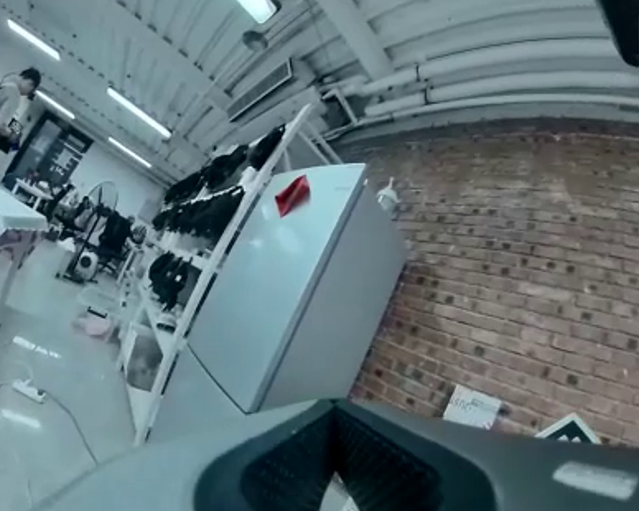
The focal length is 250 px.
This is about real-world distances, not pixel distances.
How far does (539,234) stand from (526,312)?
35.4 cm

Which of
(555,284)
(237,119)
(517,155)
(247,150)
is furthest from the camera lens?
(237,119)

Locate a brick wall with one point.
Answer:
(565, 259)

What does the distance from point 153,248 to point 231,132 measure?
6.441ft

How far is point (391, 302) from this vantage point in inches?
45.51

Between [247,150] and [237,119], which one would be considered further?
[237,119]

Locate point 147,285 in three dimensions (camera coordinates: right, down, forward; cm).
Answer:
(-135.6, 21.8, 172.8)

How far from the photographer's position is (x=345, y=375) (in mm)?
931

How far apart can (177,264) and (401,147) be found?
5.371 feet

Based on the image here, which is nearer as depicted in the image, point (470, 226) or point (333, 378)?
point (333, 378)

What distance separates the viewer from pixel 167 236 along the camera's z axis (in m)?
2.002

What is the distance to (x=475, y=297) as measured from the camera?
92.0cm

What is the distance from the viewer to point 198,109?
3.034 m

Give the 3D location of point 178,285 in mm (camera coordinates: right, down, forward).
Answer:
(-695, 141, 1127)

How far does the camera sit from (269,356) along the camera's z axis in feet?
2.128

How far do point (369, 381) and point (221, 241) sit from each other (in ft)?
2.997

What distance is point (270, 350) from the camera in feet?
2.152

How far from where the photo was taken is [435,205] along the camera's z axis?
4.141ft
